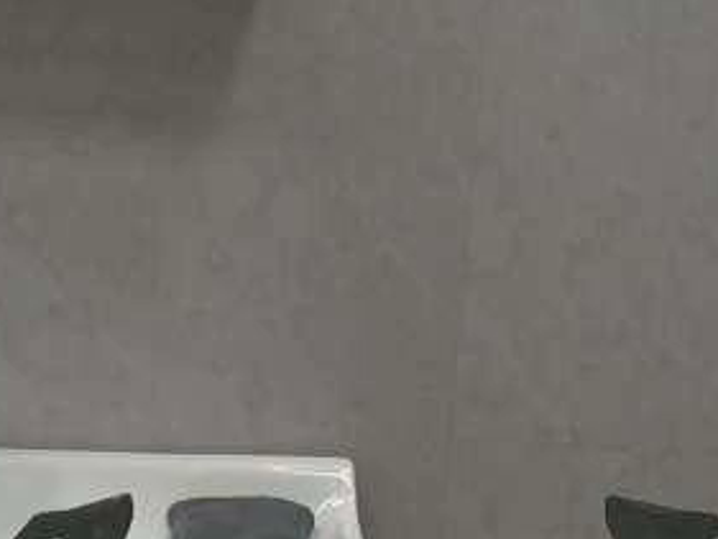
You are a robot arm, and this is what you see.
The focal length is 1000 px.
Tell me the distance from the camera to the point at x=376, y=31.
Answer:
Estimated at 711 mm.
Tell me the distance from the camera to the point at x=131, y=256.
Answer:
Estimated at 716 mm.
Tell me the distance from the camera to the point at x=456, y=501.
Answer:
Estimated at 794 mm.
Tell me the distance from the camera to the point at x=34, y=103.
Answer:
Estimated at 685 mm.
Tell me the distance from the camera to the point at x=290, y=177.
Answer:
Estimated at 723 mm.
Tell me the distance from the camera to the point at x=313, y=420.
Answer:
Estimated at 762 mm.
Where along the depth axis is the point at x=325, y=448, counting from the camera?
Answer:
About 768 mm from the camera.
